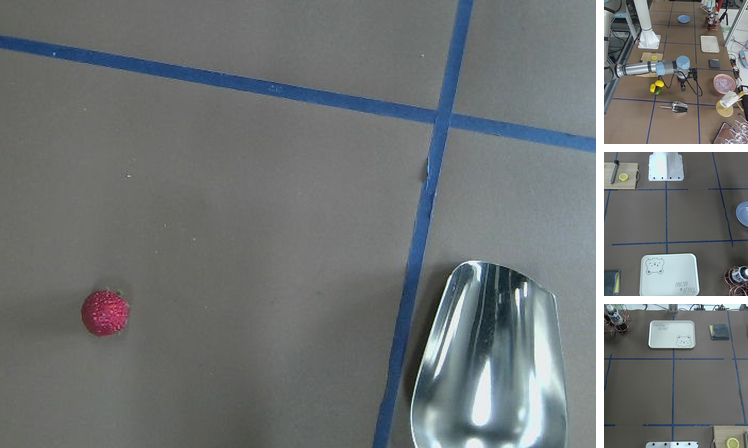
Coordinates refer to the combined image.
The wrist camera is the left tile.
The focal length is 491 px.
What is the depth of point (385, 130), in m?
0.35
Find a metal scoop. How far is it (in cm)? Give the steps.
Position in the image: (490, 365)
Edges: (420, 360), (562, 360)
Size in pixels = 562 - 420 = 142 px
Physical size: about 9.3 cm
Distance from the camera = focal length * physical size / size in pixels = 491 * 9.3 / 142 = 32.2 cm
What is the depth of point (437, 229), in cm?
34.7
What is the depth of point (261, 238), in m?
0.35
